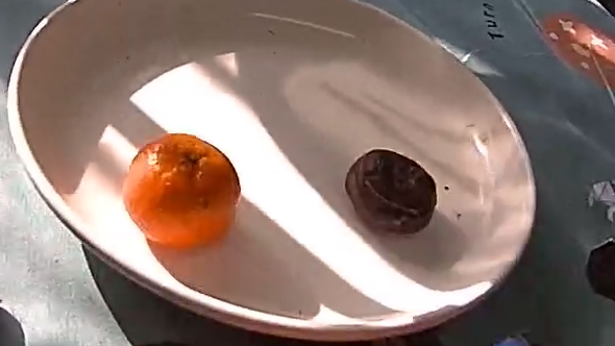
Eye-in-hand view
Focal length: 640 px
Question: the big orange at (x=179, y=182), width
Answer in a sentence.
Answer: My estimate is 4.3 centimeters.

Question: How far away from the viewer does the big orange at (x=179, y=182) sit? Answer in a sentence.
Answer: I'd say 23.6 centimeters.

